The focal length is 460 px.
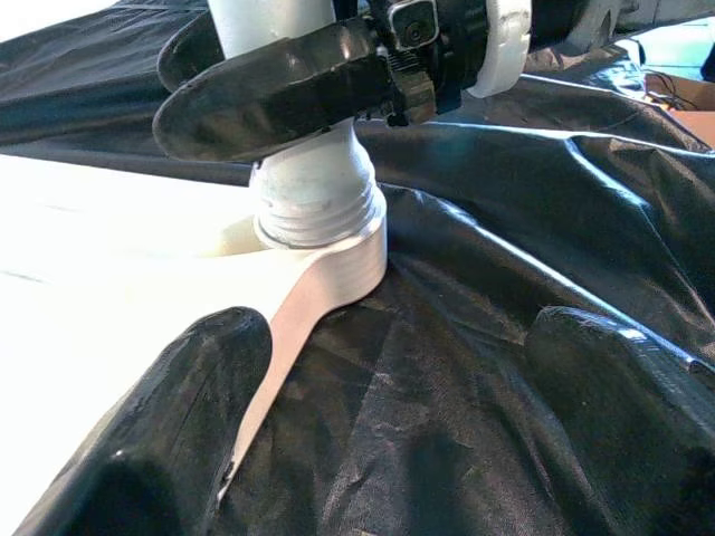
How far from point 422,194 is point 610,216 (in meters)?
0.081

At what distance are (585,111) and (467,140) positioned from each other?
0.073 meters

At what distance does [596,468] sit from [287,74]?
107 mm

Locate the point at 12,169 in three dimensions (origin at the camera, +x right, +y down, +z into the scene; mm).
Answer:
(-204, -58, 262)

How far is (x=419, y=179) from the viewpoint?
0.228 m

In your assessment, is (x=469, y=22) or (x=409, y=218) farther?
(x=409, y=218)

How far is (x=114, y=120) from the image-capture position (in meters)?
0.300

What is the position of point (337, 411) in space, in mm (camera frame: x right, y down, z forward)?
(-8, 48, 153)

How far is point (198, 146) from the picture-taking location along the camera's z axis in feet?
0.397

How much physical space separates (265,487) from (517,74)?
5.75 inches

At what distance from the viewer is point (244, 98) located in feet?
0.370

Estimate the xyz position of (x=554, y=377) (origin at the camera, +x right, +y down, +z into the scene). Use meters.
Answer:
(0.039, 0.023, 0.093)

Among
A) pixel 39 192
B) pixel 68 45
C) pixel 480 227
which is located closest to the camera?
pixel 480 227

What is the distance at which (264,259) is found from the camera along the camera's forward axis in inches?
6.93

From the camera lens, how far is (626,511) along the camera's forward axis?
0.070m

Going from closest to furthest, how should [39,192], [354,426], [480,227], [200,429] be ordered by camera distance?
[200,429] → [354,426] → [480,227] → [39,192]

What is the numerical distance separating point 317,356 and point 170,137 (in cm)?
9.0

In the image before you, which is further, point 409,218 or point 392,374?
point 409,218

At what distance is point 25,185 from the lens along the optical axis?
25.3 cm

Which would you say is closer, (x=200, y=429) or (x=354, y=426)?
(x=200, y=429)

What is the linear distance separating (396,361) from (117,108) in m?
0.269

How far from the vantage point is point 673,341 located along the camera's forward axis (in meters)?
0.159

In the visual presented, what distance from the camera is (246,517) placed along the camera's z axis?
0.440 ft
